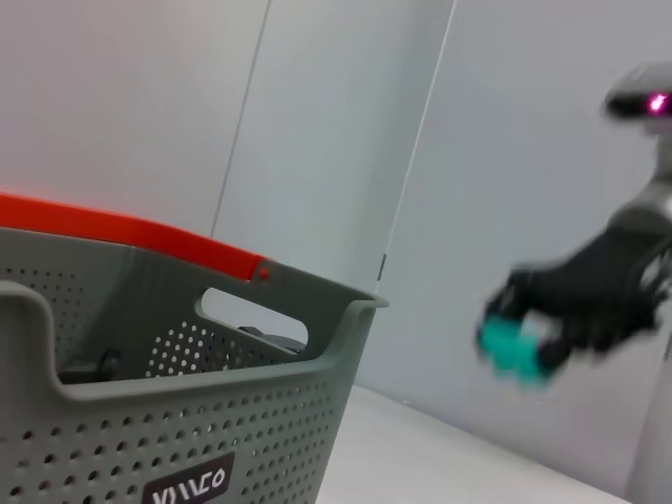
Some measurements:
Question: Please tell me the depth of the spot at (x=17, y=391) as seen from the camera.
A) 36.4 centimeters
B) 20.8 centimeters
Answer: B

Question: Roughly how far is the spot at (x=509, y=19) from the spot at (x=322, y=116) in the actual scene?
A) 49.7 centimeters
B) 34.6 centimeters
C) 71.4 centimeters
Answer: B

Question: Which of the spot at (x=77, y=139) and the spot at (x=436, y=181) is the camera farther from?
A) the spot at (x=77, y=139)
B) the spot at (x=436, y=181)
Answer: B

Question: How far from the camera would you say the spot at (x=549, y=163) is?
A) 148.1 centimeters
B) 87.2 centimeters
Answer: B

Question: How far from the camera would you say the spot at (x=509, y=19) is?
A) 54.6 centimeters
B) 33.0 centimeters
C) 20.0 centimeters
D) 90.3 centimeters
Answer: D

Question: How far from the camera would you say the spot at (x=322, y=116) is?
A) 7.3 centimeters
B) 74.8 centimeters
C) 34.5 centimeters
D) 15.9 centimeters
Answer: B

